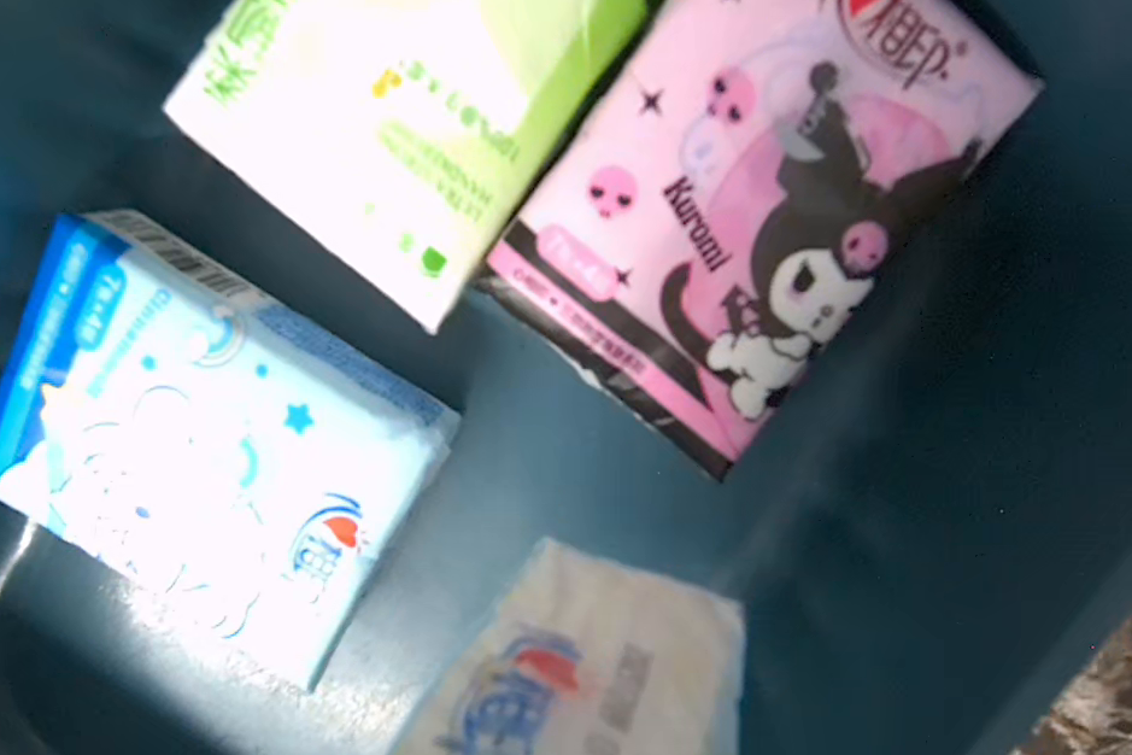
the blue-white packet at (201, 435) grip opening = 2.8 in.
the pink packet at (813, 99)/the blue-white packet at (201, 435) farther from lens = The blue-white packet.
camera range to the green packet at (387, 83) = 4.7 in.
